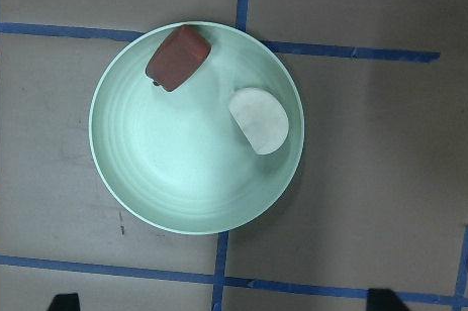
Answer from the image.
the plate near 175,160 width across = 197 millimeters
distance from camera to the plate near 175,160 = 460 millimeters
